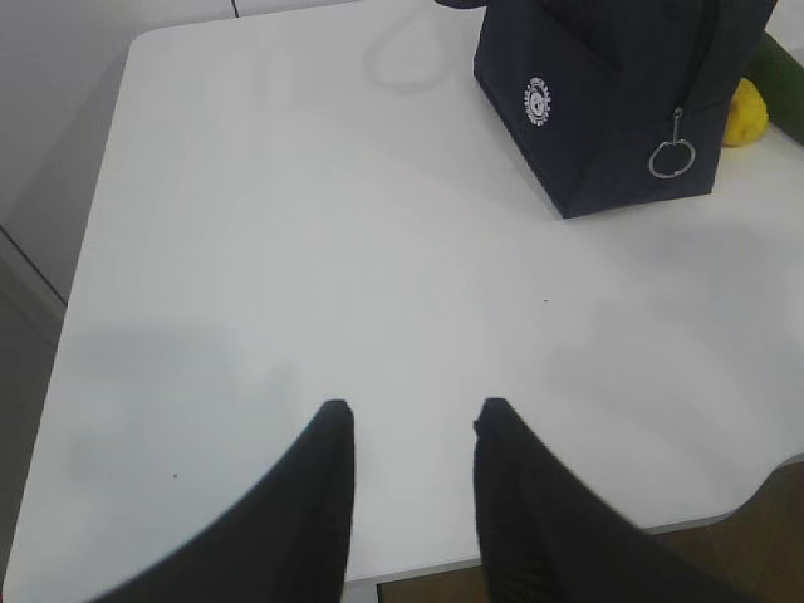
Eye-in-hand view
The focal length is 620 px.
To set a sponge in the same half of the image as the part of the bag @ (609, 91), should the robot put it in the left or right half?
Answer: right
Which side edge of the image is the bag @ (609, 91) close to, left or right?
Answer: right
